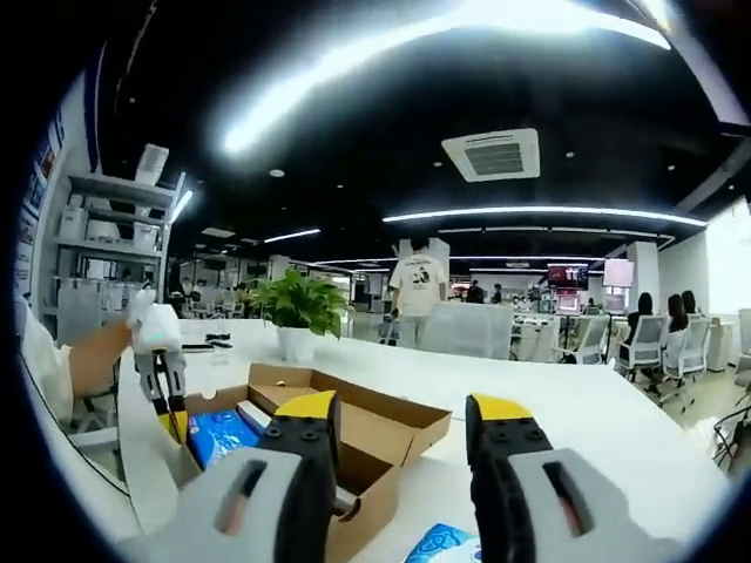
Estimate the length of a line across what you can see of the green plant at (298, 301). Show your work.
True span ~ 17.7 cm
Opposite edges: (293, 327), (303, 277)
Apparent span = sqrt((303 - 293)**2 + (327 - 277)**2) = 51 px
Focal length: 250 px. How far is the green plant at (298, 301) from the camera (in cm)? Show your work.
Depth = focal length * true span / apparent span = 250 * 17.7 / 51 = 86.8 cm
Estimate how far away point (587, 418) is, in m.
0.369
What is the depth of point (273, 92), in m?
1.502
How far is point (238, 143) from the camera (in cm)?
217.6
